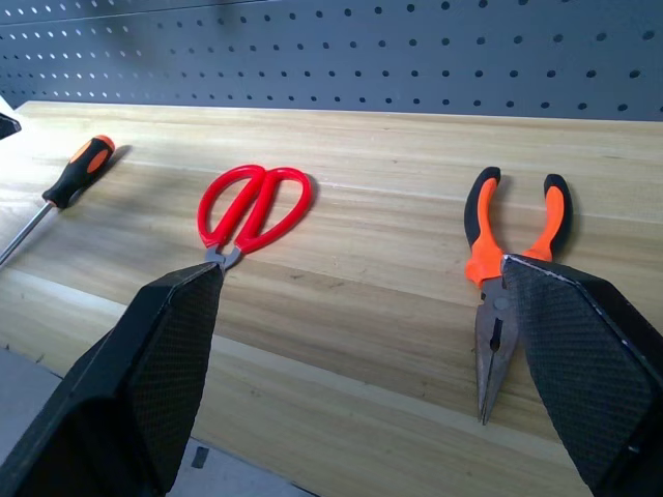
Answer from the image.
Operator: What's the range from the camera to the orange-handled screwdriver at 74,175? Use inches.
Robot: About 15.1 inches
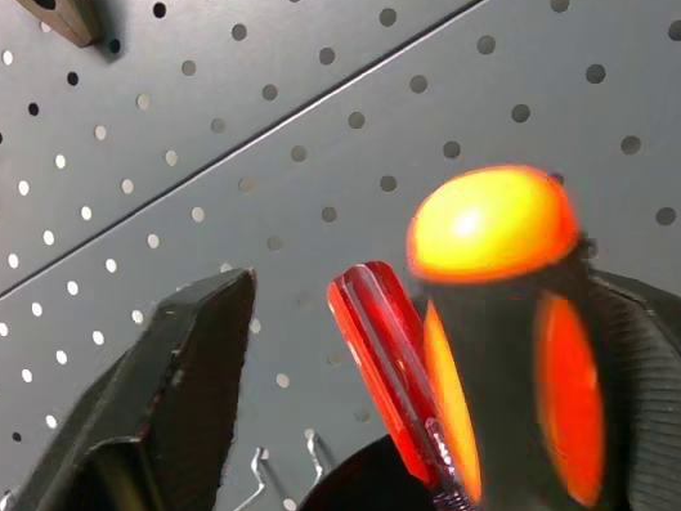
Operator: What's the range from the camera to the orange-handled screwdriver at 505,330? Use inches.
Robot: About 2.9 inches
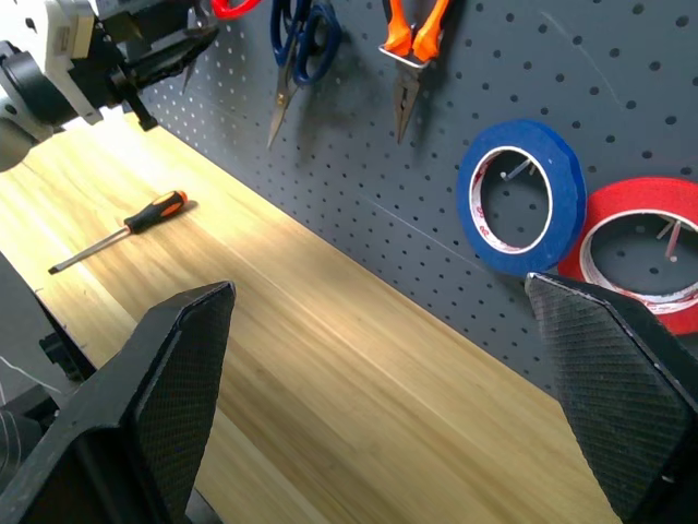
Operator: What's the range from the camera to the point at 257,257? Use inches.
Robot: About 21.0 inches
